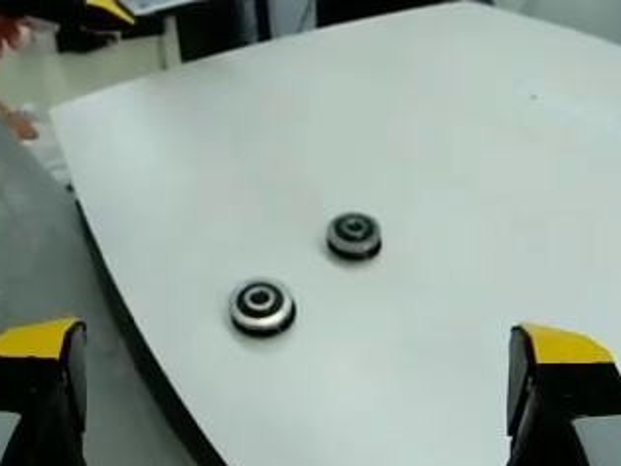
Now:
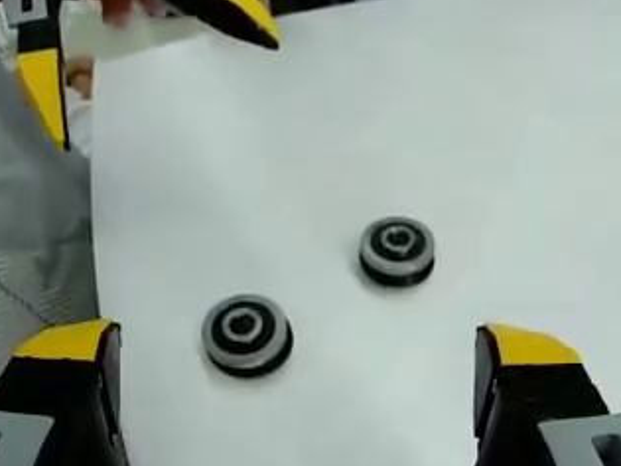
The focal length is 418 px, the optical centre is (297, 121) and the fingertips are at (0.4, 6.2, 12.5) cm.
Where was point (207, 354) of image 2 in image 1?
[233, 321]
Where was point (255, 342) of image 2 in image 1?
[270, 309]
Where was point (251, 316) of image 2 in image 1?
[265, 292]
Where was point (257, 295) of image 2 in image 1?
[264, 277]
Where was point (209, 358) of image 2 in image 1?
[234, 324]
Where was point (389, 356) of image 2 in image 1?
[365, 308]
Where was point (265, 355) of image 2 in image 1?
[278, 318]
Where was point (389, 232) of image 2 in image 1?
[347, 222]
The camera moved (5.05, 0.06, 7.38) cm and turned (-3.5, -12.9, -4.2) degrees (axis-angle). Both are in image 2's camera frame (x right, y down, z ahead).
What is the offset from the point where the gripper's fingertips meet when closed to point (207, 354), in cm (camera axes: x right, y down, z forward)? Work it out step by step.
Same point in image 1: (233, 321)
Lens distortion: large, but it has little effect on this depth
With the camera's turn undone = (233, 321) rotated by (3.5, 12.9, 4.2) degrees = (315, 287)
Shift in x = 315 − 207 = 108 px
Pixels from centre = 315 − 297 = 18 px
Depth = (focal length × move right − pixels from centre × move ahead) ÷ shift = (418 × 5.05 − 18 × 7.38) ÷ 108 = (2110.9 − 132.84) ÷ 108 = 1978.06 ÷ 108 = 18.3 cm
Right of the camera ≈ -4.5 cm
Down from the camera ≈ 11.7 cm
Offset = (right, down, depth) − fingertips = (-4.5, 11.7, 18.3) − (0.4, 6.2, 12.5) = (-4.9, 5.5, 5.8) cm
Would closing now pinch that exact spot? no
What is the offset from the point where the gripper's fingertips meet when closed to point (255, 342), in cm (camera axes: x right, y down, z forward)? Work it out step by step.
Same point in image 1: (270, 309)
Lens distortion: large, but it has little effect on this depth
With the camera's turn undone = (270, 309) rotated by (3.5, 12.9, 4.2) degrees = (352, 281)
Shift in x = 352 − 255 = 97 px
Pixels from centre = 352 − 297 = 55 px
Depth = (focal length × move right − pixels from centre × move ahead) ÷ shift = (418 × 5.05 − 55 × 7.38) ÷ 97 = (2110.9 − 405.9) ÷ 97 = 1705 ÷ 97 = 17.6 cm
Right of the camera ≈ -2.0 cm
Down from the camera ≈ 10.4 cm
Offset = (right, down, depth) − fingertips = (-2.0, 10.4, 17.6) − (0.4, 6.2, 12.5) = (-2.4, 4.2, 5.1) cm
Would closing now pinch that exact spot? no
